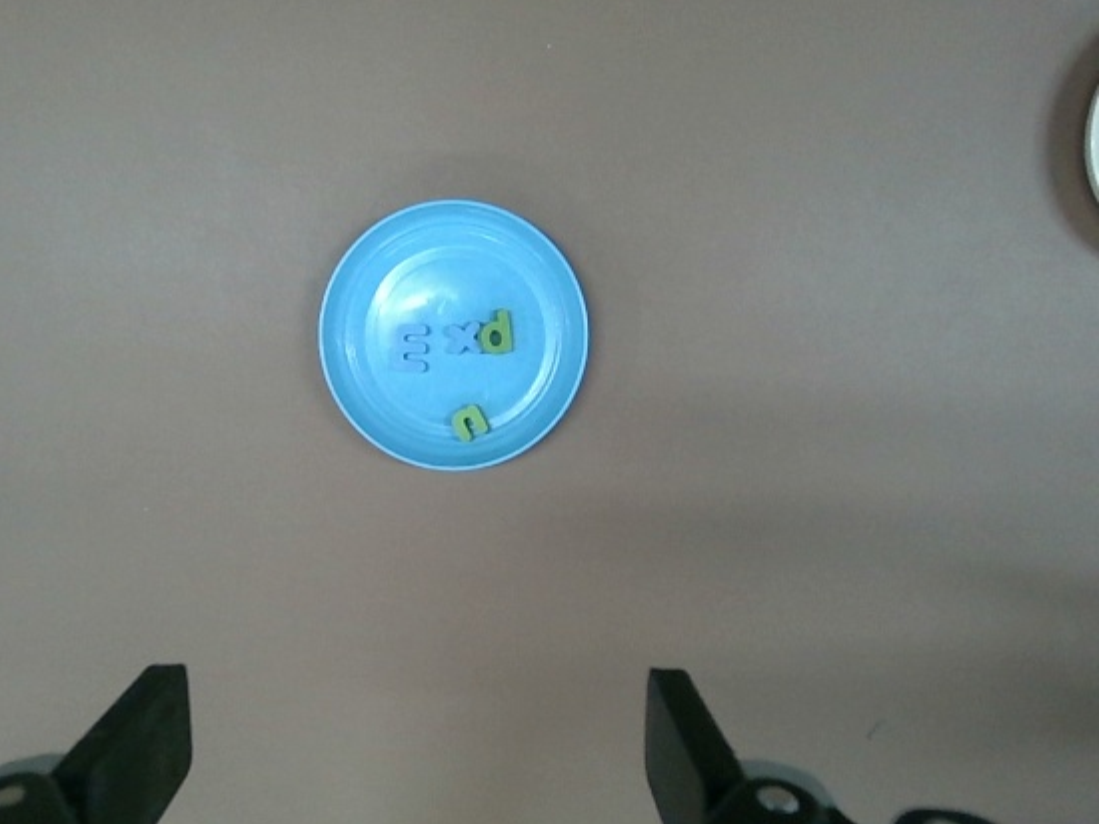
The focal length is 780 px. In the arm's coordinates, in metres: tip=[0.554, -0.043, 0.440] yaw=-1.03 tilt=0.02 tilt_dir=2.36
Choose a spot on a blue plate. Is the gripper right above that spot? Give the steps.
Blue plate: pixel (452, 329)
Going straight down, the gripper lands at: (465, 447)
Gap right in the picture ~ -0.009 m
Gap up in the picture ~ 0.090 m
Picture right, in the arm's axes = (cos(yaw), sin(yaw)) = (cos(-1.03), sin(-1.03)) = (0.515, -0.857)
Picture up, in the arm's axes = (-sin(yaw), cos(yaw)) = (0.857, 0.515)
Move = gap right * picture right + gap up * picture up = -0.009 * (0.515, -0.857) + 0.090 * (0.857, 0.515) = (0.072, 0.054) m
New position = tip + move = (0.554, -0.043) + (0.072, 0.054) = (0.626, 0.011) m
Distance to move = sqrt(0.072**2 + 0.054**2) = 0.090 m
Lined up (within 0.02 m)? 0.090 >= 0.02, so no
